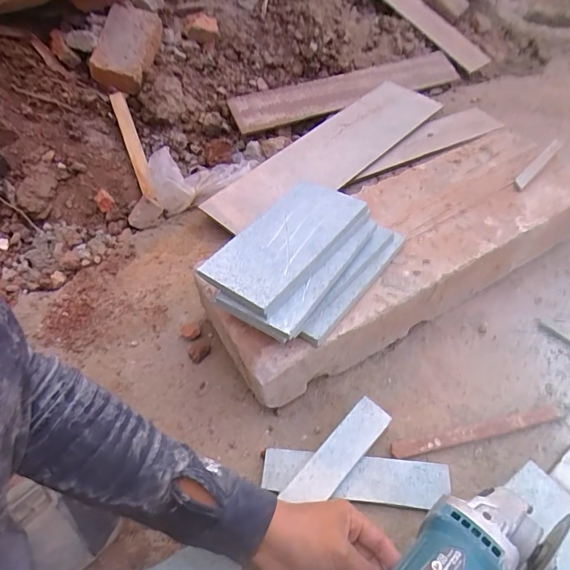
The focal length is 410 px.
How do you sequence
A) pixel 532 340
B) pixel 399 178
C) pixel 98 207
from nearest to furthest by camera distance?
1. pixel 532 340
2. pixel 399 178
3. pixel 98 207

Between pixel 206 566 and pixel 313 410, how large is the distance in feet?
0.645

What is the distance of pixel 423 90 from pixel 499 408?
0.813 metres

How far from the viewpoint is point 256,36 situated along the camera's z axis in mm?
1035

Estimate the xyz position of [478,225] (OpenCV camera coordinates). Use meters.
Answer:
(0.265, -0.082, 0.561)

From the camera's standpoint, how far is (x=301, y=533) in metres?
0.348

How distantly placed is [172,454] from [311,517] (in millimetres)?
135

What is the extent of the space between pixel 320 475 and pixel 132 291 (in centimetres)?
41.3

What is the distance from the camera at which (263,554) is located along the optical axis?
0.351 meters

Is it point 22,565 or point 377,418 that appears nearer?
point 22,565

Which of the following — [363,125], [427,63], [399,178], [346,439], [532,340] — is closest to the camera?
[346,439]

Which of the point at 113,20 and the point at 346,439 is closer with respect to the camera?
the point at 346,439

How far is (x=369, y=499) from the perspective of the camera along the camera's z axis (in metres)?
0.434

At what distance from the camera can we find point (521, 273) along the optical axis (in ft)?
2.103

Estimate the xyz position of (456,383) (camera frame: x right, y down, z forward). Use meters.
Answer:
(0.223, 0.127, 0.531)

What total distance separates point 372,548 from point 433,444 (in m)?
0.143

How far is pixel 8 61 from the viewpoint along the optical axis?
2.522 ft

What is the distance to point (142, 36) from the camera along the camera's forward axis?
844 mm

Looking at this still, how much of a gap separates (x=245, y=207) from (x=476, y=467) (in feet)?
1.767

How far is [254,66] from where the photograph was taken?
972mm

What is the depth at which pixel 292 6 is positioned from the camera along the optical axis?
1.101m

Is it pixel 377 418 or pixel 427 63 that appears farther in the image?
pixel 427 63

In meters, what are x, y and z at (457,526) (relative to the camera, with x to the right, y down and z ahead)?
(0.130, 0.182, 0.310)
